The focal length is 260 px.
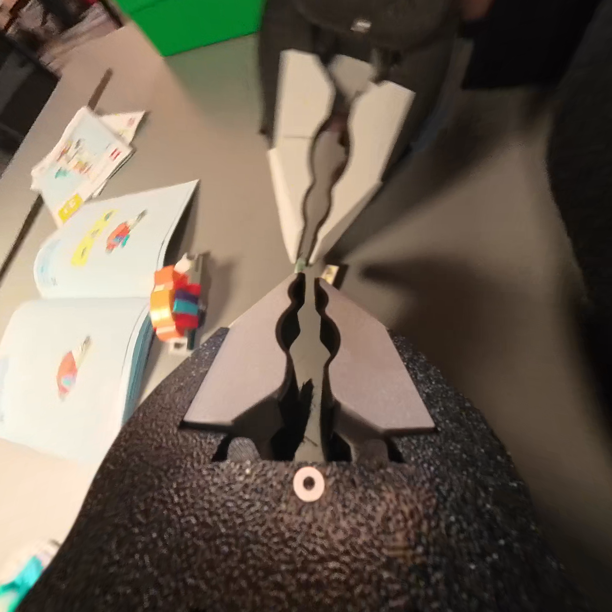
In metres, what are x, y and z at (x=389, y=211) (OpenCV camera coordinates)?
(0.057, -0.064, 0.175)

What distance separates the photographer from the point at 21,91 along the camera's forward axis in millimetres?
1374

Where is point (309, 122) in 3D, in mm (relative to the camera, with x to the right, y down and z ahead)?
(2, -92, 129)

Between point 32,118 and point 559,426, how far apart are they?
235.2cm

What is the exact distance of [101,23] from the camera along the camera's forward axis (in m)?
3.15

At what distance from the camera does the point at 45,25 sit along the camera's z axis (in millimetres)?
3697

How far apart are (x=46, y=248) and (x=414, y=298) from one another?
0.36m

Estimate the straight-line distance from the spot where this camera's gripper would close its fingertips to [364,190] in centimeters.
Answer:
5.9

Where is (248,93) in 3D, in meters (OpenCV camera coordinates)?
(-0.062, -0.228, 0.275)

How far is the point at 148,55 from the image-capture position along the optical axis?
39.6cm

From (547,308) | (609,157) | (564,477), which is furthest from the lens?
(547,308)

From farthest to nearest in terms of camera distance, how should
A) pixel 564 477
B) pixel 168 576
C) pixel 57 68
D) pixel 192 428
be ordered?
pixel 57 68 > pixel 564 477 > pixel 192 428 > pixel 168 576

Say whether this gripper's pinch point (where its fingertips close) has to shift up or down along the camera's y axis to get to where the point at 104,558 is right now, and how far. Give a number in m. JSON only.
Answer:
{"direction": "down", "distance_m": 0.055}

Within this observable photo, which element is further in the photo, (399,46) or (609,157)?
(399,46)

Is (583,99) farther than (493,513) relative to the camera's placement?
Yes

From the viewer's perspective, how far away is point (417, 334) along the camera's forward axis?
144mm

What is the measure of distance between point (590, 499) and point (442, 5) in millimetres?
212

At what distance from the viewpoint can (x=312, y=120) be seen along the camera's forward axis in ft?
0.42

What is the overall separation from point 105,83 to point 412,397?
62.5 centimetres

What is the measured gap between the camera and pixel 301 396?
0.501 feet

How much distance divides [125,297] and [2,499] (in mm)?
175

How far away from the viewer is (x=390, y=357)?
84 millimetres

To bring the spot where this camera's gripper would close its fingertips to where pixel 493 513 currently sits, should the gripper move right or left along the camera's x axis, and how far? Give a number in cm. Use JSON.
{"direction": "right", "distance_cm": 3.5}

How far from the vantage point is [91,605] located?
0.121 ft

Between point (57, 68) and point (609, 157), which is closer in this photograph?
point (609, 157)

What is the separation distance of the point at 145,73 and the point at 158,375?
453mm

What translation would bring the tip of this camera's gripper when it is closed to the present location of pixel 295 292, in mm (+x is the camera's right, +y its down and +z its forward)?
(-5, 9, -31)
